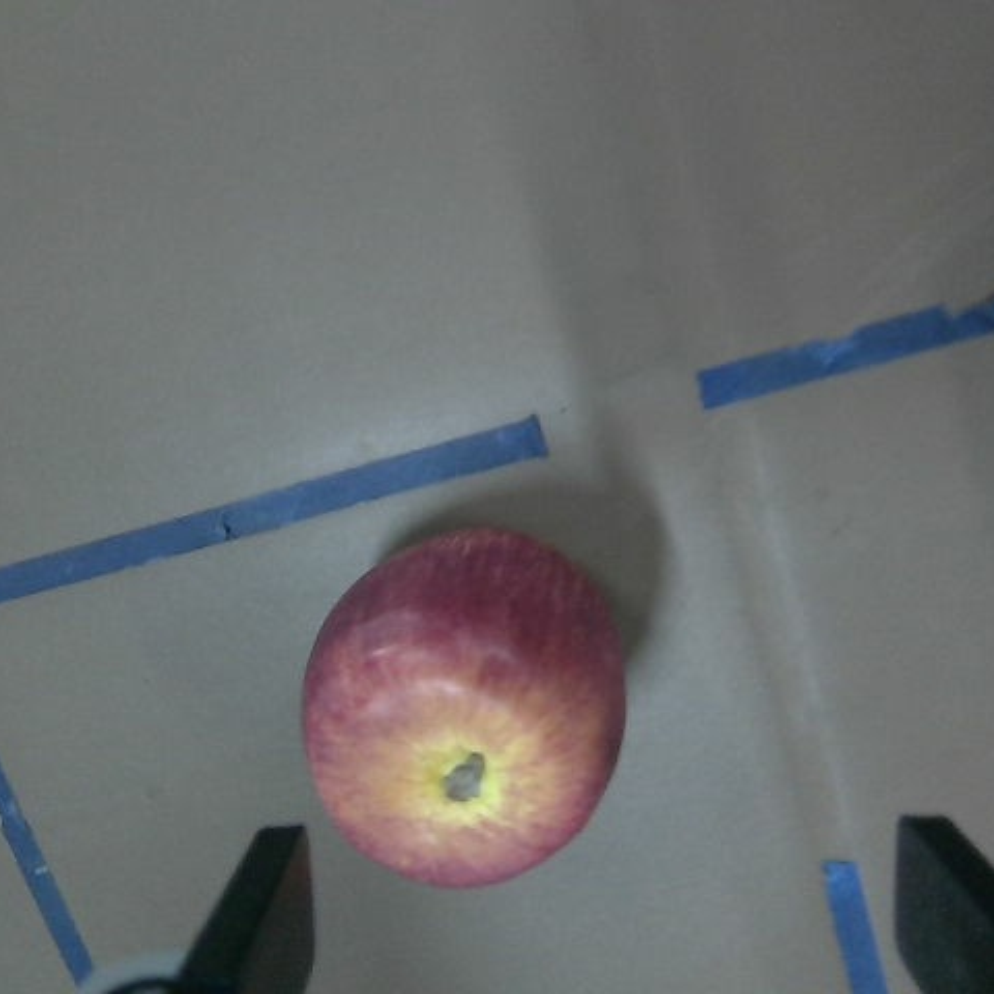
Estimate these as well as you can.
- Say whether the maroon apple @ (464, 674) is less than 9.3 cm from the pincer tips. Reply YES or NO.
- YES.
